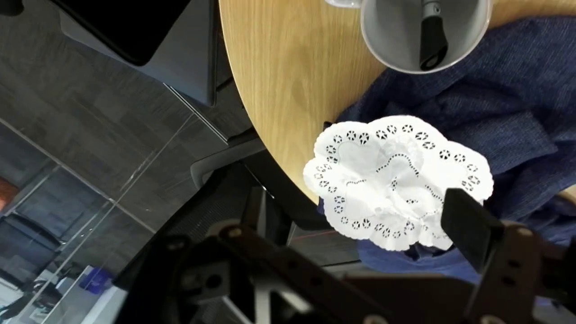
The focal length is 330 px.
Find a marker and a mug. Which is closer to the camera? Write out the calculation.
Marker: at (433, 42), depth: about 26.2 cm
Mug: at (391, 34), depth: about 29.5 cm
Comparison: 26.2 < 29.5
Closer to the camera: marker
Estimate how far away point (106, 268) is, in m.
4.829
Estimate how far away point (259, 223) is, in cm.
13.0
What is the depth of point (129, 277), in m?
0.879
